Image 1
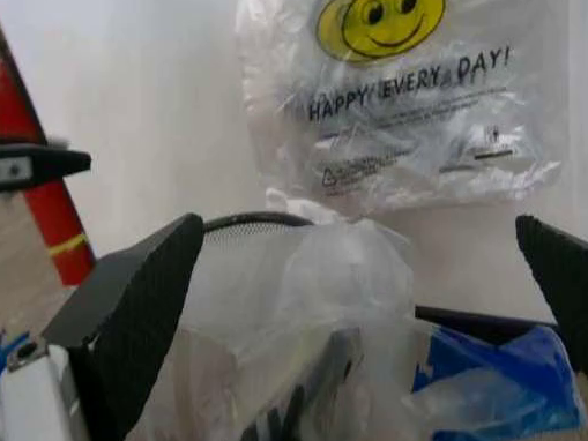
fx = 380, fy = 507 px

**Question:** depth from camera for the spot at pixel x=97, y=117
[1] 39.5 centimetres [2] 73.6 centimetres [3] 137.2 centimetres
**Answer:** 2

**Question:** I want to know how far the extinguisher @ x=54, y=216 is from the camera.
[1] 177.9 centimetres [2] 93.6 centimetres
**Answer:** 2

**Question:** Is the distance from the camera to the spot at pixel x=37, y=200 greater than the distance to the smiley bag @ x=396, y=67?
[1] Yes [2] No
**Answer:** 1

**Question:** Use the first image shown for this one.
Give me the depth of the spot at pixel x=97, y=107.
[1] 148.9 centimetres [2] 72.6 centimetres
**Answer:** 2

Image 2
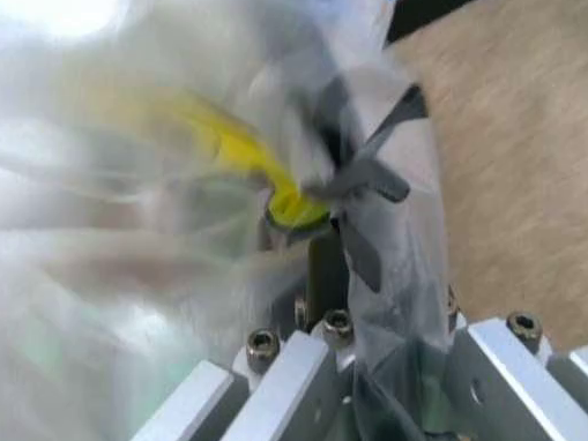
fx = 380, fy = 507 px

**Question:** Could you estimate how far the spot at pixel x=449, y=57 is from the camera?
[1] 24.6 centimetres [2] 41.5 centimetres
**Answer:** 2

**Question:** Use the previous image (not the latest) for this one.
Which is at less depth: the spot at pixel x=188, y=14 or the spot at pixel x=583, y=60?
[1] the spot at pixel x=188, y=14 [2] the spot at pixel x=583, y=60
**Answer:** 2

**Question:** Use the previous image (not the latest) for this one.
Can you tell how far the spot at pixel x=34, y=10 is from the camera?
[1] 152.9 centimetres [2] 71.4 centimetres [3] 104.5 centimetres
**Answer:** 2

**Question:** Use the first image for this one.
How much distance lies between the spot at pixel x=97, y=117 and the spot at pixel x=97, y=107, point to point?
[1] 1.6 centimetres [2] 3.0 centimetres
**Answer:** 1

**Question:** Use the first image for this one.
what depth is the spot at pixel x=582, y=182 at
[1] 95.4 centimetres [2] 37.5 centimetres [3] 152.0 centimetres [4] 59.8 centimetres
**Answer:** 2

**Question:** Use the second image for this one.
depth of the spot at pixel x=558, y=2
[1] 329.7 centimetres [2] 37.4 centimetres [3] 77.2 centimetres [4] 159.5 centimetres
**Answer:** 2

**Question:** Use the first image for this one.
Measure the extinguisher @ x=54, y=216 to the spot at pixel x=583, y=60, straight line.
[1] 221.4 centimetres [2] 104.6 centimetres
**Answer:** 2

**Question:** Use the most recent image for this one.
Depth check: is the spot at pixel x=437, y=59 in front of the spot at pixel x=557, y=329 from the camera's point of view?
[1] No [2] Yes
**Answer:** 1

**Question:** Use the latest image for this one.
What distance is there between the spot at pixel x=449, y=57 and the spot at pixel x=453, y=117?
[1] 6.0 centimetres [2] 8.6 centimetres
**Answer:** 1

